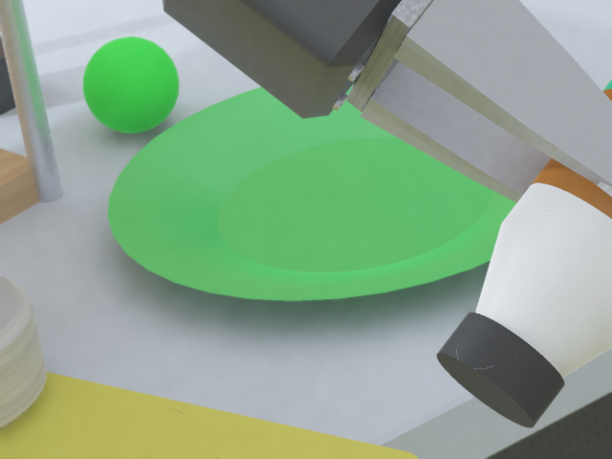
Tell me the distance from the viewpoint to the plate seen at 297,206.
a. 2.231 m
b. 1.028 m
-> b. 1.028 m
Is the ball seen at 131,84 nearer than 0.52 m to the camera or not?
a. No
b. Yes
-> a. No
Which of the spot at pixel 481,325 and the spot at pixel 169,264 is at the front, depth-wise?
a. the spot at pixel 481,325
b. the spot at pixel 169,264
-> a. the spot at pixel 481,325
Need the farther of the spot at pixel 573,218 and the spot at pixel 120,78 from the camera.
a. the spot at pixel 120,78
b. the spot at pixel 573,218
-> a. the spot at pixel 120,78
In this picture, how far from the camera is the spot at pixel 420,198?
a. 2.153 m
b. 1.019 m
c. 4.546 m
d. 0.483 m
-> b. 1.019 m
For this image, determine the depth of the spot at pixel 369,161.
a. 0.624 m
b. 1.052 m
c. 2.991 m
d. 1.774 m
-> b. 1.052 m
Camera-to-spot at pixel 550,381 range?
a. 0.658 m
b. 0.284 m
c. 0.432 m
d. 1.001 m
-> a. 0.658 m
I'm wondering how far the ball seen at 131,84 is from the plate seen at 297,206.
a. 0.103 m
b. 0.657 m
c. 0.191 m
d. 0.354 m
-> a. 0.103 m
